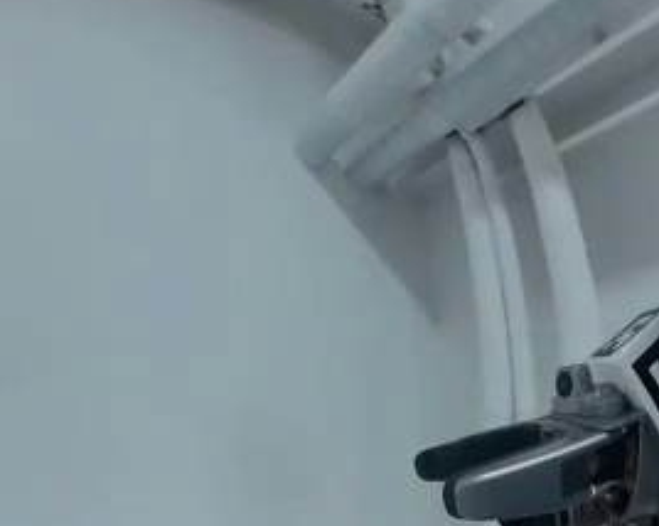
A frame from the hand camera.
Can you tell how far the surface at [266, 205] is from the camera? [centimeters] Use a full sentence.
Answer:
In camera coordinates, the surface at [266, 205] has a depth of 98.1 cm.
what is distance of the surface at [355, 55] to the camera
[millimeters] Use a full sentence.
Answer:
The distance between the lens and the surface at [355, 55] is 1627 mm.
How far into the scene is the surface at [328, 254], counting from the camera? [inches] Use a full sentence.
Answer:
The depth of the surface at [328, 254] is 41.2 in.
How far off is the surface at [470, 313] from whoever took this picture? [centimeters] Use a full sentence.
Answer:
The surface at [470, 313] lies at roughly 119.2 cm from the camera.
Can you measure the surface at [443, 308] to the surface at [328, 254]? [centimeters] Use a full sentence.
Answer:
The straight-line distance between the surface at [443, 308] and the surface at [328, 254] is 46.9 cm.
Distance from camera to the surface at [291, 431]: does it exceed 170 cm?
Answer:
no
